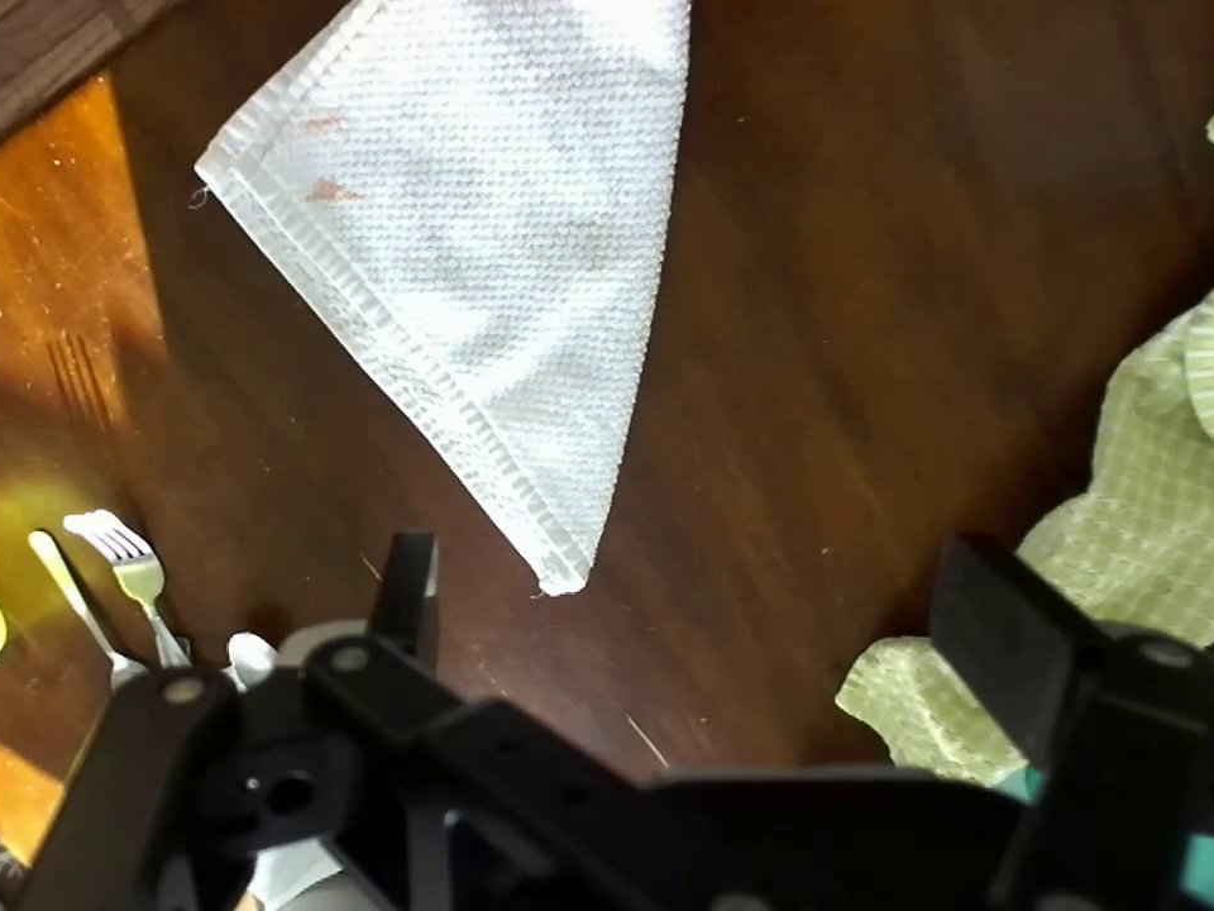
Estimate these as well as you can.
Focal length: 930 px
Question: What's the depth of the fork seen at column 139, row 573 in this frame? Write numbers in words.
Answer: Five hundred eleven millimetres

